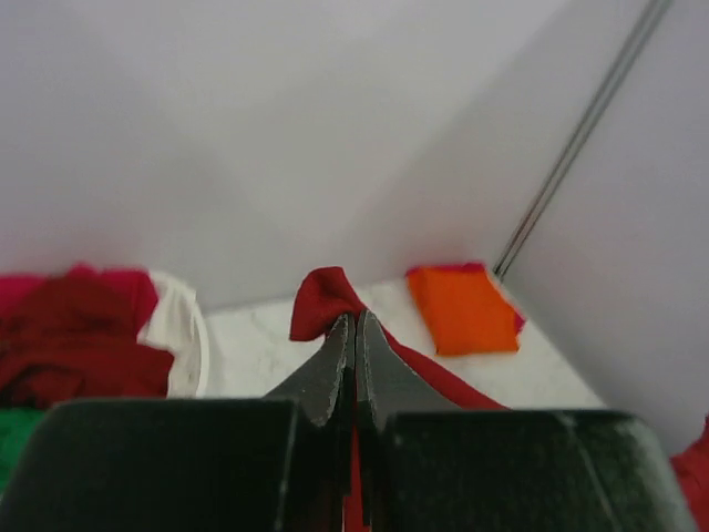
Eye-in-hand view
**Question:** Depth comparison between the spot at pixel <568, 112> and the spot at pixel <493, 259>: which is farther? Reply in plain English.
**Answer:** Of the two, the spot at pixel <568, 112> and the spot at pixel <493, 259>, the farther is the spot at pixel <493, 259>.

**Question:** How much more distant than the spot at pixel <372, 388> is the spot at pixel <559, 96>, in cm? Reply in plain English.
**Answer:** The camera's distance to the spot at pixel <559, 96> is greater than its distance to the spot at pixel <372, 388> by 75.2 cm.

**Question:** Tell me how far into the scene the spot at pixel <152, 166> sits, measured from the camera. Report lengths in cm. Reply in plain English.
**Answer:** Measured from the camera, the spot at pixel <152, 166> is 59.5 cm away.

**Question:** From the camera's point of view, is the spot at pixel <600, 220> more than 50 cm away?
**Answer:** Yes

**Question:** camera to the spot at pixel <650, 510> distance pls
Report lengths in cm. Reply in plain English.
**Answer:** The distance from the camera to the spot at pixel <650, 510> is 2.9 cm.

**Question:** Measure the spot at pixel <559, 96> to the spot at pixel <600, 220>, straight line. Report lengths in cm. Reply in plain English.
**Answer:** The straight-line distance between the spot at pixel <559, 96> and the spot at pixel <600, 220> is 27.1 cm.

